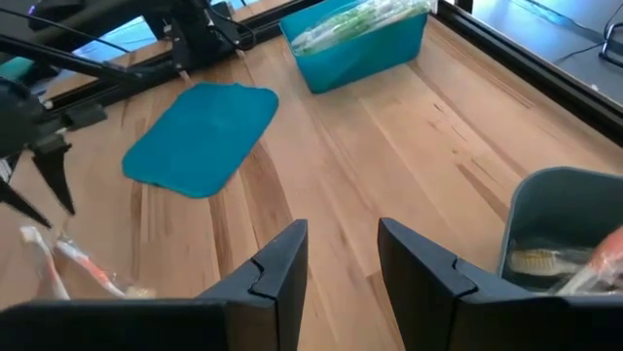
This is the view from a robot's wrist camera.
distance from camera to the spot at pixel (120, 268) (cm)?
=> Roughly 34 cm.
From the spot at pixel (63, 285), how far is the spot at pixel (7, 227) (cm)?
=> Best guess: 17 cm.
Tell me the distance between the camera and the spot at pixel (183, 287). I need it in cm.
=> 31 cm.
